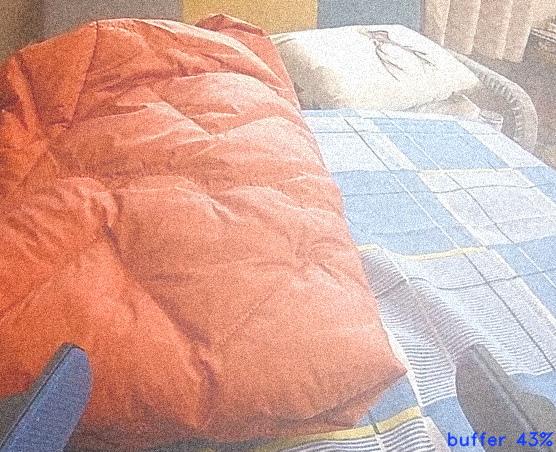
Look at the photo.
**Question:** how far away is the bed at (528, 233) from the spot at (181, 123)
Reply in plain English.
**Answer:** In the real scene, the spot at (181, 123) and the bed at (528, 233) are separated by 38.9 cm, point to point.

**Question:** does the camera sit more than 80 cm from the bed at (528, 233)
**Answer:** No.

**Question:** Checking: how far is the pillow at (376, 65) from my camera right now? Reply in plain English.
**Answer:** Measured from the camera, the pillow at (376, 65) is 92.7 cm away.

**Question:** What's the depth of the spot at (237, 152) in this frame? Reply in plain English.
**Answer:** The scene depth at the spot at (237, 152) is 25.2 cm.

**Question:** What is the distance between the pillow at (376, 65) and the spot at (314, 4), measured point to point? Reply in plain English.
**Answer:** The distance from the pillow at (376, 65) to the spot at (314, 4) is 37.8 cm.

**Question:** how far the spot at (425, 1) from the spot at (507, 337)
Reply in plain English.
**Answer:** As the crow flies, the spot at (425, 1) to the spot at (507, 337) is 132.6 cm.

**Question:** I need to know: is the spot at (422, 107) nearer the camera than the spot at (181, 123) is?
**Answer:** No.

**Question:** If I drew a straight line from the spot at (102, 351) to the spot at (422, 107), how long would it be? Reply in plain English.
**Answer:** A string stretched from the spot at (102, 351) to the spot at (422, 107) would measure 101.0 cm.

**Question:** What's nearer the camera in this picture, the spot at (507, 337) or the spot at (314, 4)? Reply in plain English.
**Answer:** Between the spot at (507, 337) and the spot at (314, 4), the one closer to the camera is the spot at (507, 337).

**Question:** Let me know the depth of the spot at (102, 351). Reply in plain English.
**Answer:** As far as I can tell, the spot at (102, 351) is 16.8 cm from the camera.

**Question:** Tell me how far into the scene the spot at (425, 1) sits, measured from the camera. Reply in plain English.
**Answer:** The spot at (425, 1) lies at roughly 130.6 cm from the camera.

